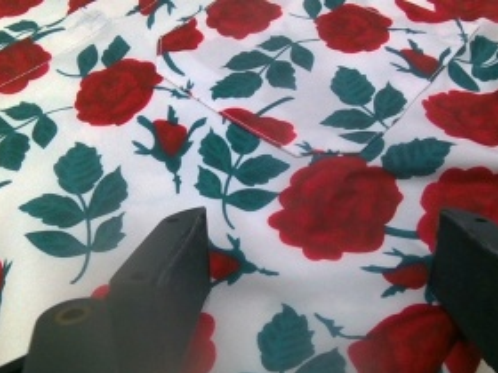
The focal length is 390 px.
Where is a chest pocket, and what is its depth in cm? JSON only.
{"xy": [310, 68], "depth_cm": 14.8}
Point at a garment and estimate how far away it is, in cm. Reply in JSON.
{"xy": [328, 118], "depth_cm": 13.5}
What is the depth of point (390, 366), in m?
0.092
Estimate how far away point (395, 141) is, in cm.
12.7
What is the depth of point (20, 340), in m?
0.097
